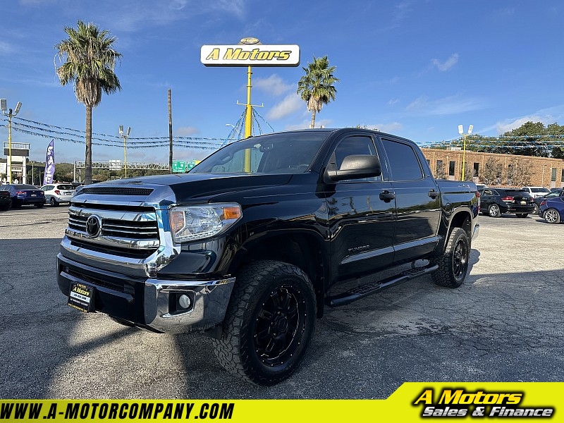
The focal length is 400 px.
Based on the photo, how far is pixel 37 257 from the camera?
740cm

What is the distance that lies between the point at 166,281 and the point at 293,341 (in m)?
1.09

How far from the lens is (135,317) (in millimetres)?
2479

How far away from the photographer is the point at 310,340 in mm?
3059

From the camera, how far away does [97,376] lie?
288 cm

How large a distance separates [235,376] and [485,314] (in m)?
3.19

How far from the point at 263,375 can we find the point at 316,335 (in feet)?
3.81

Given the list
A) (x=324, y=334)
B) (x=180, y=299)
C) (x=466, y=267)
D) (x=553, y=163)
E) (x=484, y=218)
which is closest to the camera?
(x=180, y=299)

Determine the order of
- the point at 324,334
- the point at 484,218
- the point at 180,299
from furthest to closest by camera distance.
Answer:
the point at 484,218 → the point at 324,334 → the point at 180,299

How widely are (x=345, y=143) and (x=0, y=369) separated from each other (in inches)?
133

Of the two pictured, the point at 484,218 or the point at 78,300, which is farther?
the point at 484,218

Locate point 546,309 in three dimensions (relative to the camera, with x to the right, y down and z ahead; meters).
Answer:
(3.09, 1.15, 4.68)

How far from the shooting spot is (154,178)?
119 inches

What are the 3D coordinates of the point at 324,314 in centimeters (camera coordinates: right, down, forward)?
(47, 113, 438)

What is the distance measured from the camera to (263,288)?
2613 mm

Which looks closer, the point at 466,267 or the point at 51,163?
the point at 466,267

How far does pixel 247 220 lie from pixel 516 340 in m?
2.87

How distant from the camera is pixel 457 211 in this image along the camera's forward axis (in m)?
5.62

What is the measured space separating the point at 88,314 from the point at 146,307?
2.26m

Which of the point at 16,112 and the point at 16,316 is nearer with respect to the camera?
the point at 16,316

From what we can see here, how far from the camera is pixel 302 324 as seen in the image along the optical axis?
2.99 metres

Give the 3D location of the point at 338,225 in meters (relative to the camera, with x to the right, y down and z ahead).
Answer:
(0.47, 0.12, 3.35)

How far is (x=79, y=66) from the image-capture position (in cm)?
2366
